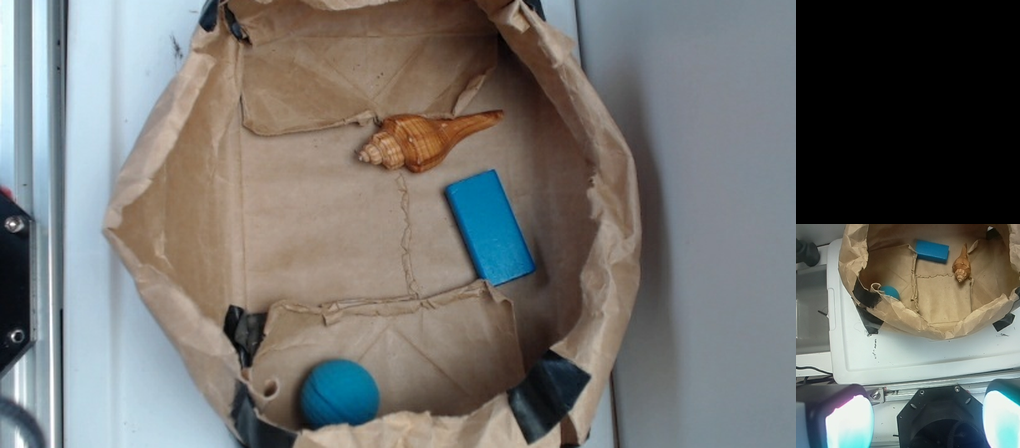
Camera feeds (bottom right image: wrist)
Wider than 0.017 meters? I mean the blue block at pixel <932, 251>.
yes
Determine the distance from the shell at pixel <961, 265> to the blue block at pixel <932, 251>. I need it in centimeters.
6.5 centimeters
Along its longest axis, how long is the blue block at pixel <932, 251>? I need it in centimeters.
6.4 centimeters
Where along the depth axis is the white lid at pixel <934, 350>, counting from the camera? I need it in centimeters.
29.1 centimeters
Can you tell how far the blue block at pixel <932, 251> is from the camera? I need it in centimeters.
28.9 centimeters
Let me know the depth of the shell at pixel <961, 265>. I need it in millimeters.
274 millimeters
